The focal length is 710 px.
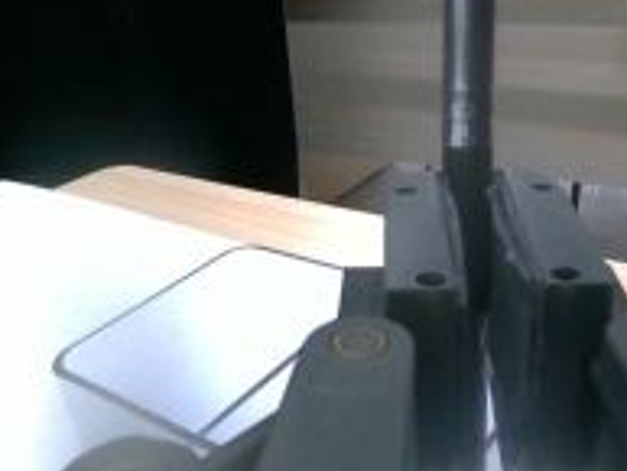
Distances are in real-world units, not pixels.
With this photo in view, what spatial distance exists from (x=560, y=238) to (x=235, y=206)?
18.54 inches

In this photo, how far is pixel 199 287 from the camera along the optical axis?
7.42 inches

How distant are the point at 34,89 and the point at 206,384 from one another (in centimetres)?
143.7

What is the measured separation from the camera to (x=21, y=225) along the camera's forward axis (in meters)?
0.509

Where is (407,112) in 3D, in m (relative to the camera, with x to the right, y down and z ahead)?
(0.225, -0.293, 1.646)

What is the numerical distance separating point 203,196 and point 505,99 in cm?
107.0

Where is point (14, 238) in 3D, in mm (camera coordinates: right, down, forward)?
(-192, 1, 488)

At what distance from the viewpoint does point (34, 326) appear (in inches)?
15.11

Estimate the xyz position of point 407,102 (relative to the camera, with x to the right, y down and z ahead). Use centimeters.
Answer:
(22.4, -31.4, 163.3)

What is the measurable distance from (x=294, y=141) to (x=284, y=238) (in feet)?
3.192

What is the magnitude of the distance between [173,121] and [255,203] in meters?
1.088

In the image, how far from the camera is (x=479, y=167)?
9.2cm

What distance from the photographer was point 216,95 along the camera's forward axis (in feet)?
4.799

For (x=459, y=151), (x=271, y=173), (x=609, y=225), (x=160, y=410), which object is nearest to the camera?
(x=459, y=151)

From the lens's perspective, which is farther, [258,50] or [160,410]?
[258,50]

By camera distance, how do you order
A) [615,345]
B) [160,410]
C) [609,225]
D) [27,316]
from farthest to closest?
1. [609,225]
2. [27,316]
3. [160,410]
4. [615,345]

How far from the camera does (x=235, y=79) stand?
1.407 m

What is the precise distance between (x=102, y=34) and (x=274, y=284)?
1.482 metres

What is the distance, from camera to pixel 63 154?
152.7cm

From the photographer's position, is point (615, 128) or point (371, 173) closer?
point (615, 128)

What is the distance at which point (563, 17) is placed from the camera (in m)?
1.317

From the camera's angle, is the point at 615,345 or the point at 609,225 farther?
the point at 609,225

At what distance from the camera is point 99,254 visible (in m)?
0.447
